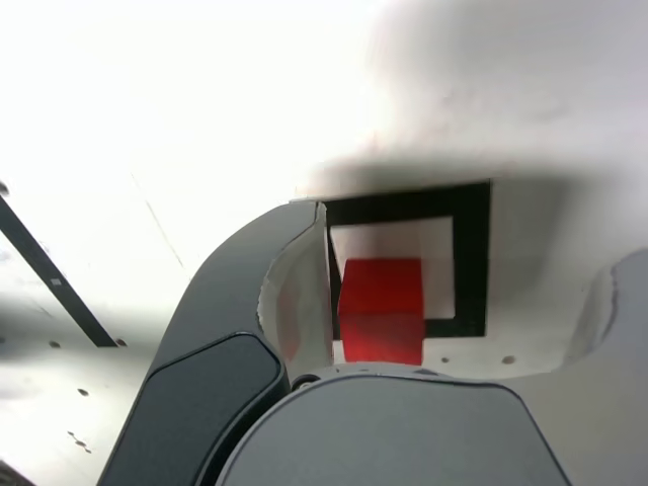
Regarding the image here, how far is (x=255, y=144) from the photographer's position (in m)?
0.185

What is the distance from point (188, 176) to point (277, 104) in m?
0.063

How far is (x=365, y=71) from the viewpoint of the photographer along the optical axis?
0.159m

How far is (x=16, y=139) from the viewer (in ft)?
0.669

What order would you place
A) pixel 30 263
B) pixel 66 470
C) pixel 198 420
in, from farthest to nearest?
pixel 66 470, pixel 30 263, pixel 198 420

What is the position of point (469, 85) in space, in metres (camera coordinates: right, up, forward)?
(0.059, 0.063, 0.156)

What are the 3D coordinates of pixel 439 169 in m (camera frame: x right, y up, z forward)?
(0.054, 0.034, 0.179)

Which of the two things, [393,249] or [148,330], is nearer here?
[393,249]

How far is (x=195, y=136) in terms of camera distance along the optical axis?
18.8cm

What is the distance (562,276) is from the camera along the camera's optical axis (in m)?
0.204

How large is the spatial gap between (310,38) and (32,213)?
19.5 cm

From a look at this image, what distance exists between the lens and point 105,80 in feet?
0.583

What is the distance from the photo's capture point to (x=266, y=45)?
0.159m

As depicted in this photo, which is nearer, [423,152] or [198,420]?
[198,420]

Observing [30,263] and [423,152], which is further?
[30,263]

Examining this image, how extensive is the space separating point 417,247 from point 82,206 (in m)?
0.189

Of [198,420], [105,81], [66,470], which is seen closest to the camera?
[198,420]

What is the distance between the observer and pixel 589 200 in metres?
0.177

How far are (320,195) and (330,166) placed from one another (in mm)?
17

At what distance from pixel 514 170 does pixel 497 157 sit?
0.010m

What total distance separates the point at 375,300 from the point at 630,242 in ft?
0.408

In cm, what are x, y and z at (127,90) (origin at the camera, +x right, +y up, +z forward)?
(-8.9, 7.0, 17.9)

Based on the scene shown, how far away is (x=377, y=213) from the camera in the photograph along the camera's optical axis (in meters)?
0.198
